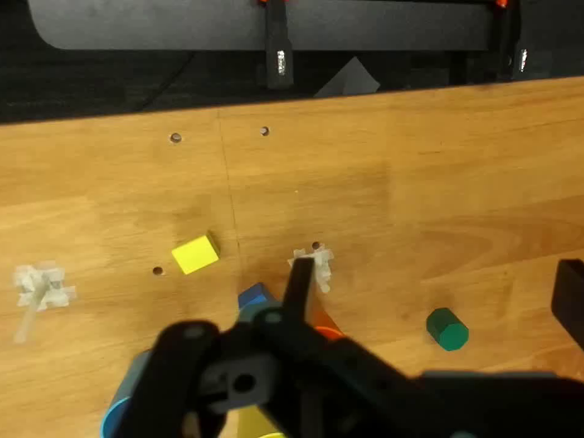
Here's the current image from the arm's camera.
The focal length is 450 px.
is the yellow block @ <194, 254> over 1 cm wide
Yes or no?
yes
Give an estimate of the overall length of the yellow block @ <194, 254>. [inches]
1.6 in
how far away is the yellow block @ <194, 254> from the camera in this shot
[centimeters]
41.6 cm
